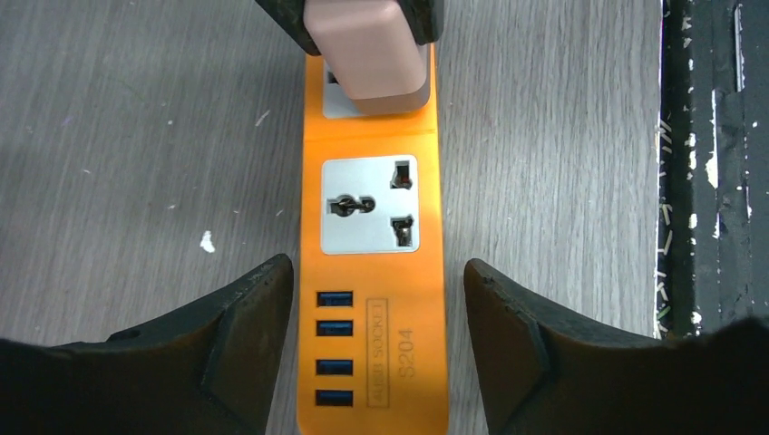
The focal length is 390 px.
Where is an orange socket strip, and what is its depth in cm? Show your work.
Pixel: (372, 387)
Opposite edges: (301, 241), (442, 241)
Size in the image = 442 − 301 = 141 px
Physical size ≈ 4.7 cm
Depth = focal length × physical size / size in the image = 390 × 4.7 / 141 = 13.0 cm
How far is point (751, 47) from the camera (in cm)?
15.9
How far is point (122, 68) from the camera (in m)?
0.210
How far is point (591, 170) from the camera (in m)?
0.160
